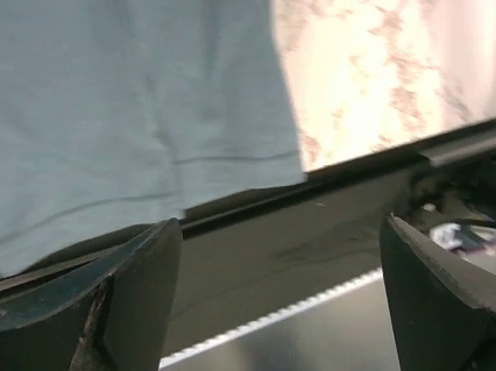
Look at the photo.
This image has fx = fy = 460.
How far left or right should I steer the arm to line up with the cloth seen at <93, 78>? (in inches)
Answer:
left: 4.8 in
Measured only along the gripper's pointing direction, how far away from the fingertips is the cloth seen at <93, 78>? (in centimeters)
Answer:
15.6 cm
